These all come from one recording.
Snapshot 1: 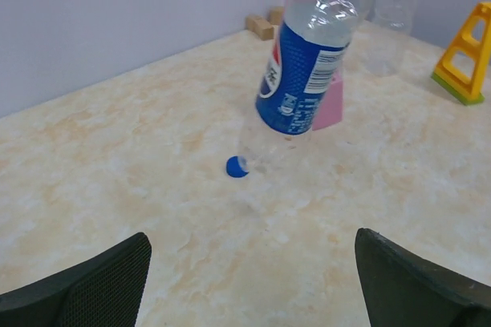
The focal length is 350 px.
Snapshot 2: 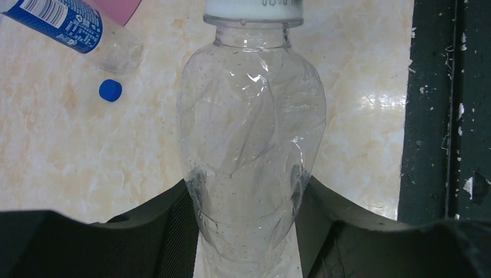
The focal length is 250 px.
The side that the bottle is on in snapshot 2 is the left.
